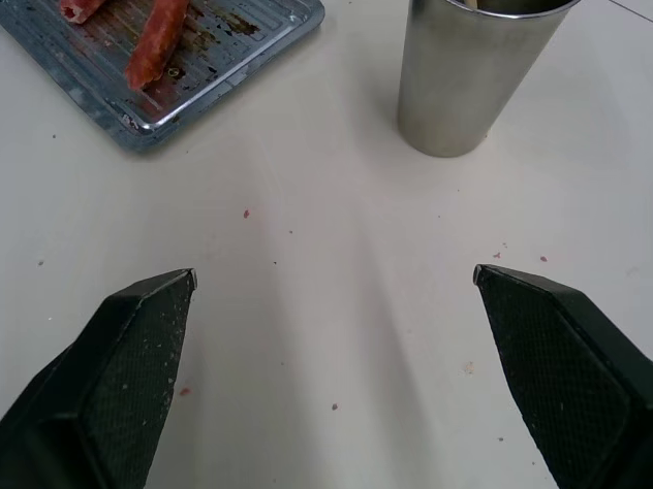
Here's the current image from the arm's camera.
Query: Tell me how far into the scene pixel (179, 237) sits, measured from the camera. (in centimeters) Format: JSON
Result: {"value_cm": 20.0}
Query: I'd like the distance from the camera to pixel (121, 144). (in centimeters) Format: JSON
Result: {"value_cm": 21.1}
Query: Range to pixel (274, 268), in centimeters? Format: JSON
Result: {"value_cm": 19.1}
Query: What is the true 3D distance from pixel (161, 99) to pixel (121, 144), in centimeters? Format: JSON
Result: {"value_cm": 3.5}
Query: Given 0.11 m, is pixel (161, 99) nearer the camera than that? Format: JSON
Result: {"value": false}
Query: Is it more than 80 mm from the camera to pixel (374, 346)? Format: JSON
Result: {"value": true}
